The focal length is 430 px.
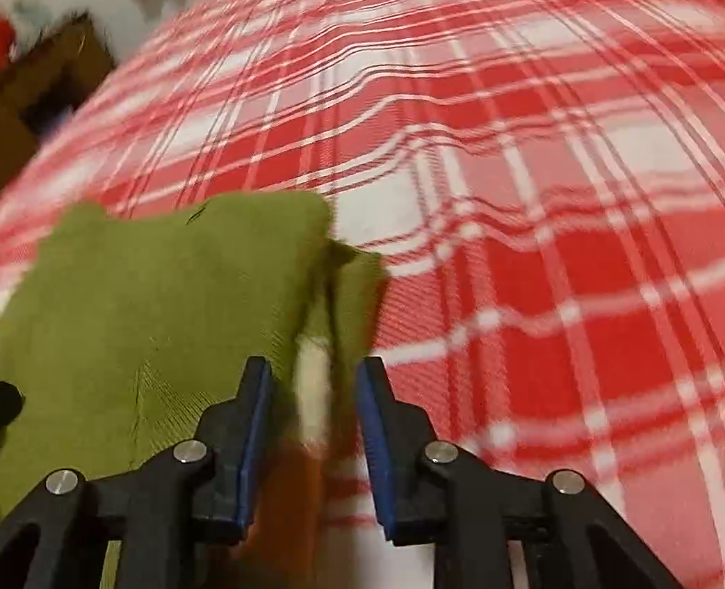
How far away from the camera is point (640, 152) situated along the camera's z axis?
0.539 ft

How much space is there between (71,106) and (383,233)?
205.0cm

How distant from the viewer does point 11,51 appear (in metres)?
1.251

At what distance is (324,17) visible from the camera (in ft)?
1.349

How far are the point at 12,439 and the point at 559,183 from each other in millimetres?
265

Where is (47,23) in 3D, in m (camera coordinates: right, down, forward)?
(-1.549, -1.347, 1.384)

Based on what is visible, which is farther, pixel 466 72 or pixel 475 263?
pixel 466 72

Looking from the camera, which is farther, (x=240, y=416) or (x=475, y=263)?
(x=475, y=263)

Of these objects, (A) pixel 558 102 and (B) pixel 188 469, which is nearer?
(B) pixel 188 469

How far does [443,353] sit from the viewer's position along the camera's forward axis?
0.138 m

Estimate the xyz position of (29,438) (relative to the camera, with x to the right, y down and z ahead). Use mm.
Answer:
(-135, 65, 131)

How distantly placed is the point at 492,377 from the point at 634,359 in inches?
1.92

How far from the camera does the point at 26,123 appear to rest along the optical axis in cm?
121.5

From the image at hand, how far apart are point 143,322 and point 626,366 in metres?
0.170

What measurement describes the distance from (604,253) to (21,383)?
252 millimetres

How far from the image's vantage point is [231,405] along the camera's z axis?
3.79 inches

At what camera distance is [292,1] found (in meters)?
0.534

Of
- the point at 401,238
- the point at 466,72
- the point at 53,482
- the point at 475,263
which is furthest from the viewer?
the point at 466,72

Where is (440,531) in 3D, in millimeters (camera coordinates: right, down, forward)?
(16, 45, 72)

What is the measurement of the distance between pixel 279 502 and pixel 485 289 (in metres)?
0.095

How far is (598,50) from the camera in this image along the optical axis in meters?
0.225

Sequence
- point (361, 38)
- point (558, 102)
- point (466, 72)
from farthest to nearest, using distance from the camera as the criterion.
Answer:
1. point (361, 38)
2. point (466, 72)
3. point (558, 102)

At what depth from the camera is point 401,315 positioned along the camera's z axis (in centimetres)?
15.3
